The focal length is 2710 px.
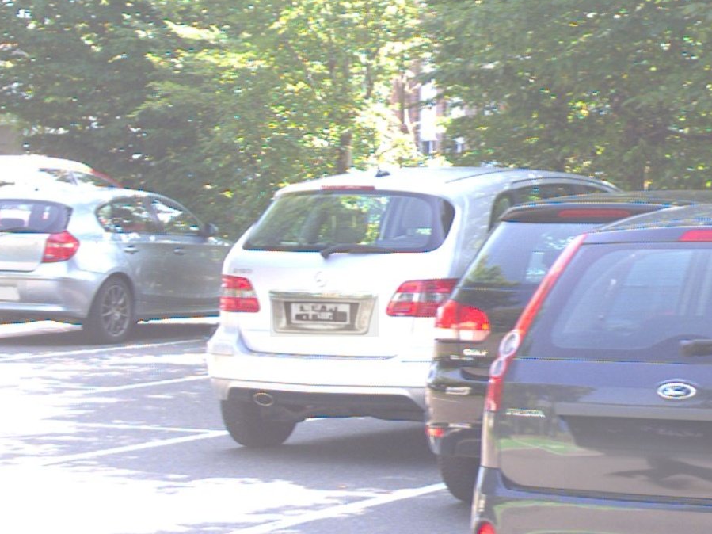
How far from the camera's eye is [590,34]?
1801 cm

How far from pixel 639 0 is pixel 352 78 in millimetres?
9457

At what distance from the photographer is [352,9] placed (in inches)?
1046

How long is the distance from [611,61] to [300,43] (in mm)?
8909

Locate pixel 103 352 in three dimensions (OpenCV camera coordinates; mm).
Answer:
(-2211, 746, 23870)

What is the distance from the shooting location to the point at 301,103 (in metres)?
25.8

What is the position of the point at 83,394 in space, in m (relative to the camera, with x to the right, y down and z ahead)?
(-1.96, 0.91, 19.58)

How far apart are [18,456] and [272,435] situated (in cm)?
143

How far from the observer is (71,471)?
48.0 feet

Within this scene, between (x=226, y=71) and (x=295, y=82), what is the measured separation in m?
5.84

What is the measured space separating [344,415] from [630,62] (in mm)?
4379

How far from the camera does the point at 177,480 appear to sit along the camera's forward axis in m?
14.2

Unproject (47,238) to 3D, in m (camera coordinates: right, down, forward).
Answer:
(-2.80, -0.25, 24.81)

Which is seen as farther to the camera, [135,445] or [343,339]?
[135,445]

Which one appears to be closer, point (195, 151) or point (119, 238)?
point (119, 238)

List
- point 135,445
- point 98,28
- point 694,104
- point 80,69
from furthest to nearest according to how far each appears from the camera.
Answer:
1. point 98,28
2. point 80,69
3. point 694,104
4. point 135,445

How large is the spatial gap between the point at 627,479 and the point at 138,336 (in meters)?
17.7

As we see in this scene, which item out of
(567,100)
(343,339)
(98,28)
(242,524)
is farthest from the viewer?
(98,28)

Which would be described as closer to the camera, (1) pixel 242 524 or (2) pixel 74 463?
(1) pixel 242 524

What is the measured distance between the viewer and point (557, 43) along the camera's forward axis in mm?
18287

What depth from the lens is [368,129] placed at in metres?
25.3

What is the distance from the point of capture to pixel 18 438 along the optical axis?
16333 mm

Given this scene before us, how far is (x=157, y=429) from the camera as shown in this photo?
16896 mm
